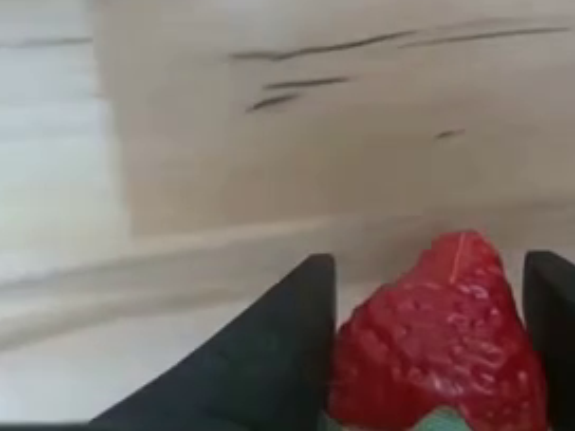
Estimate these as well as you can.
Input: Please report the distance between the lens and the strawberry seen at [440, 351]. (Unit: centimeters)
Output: The strawberry seen at [440, 351] sits about 8.6 centimeters away.
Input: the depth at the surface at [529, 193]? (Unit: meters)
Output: That's 0.109 meters.
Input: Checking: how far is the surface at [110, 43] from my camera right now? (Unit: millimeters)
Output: That's 111 millimeters.
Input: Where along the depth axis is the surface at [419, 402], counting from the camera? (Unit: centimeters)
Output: It's about 8.5 centimeters away.
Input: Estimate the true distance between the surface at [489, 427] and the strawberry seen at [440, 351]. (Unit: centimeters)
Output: Around 1.1 centimeters.
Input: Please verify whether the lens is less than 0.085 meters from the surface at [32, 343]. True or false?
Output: false
